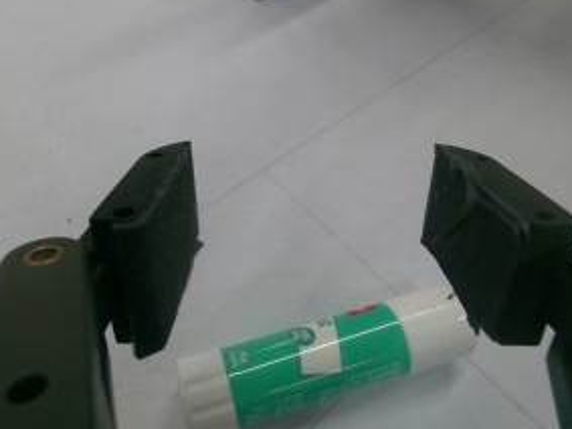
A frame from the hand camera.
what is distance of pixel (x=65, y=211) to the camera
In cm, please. ~18.5 cm
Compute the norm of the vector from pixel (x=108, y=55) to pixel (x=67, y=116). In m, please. ~0.049 m
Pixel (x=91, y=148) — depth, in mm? ~205 mm
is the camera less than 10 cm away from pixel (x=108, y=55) No
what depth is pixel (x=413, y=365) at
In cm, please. ~14.0 cm
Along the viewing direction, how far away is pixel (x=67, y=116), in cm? ~21.5 cm
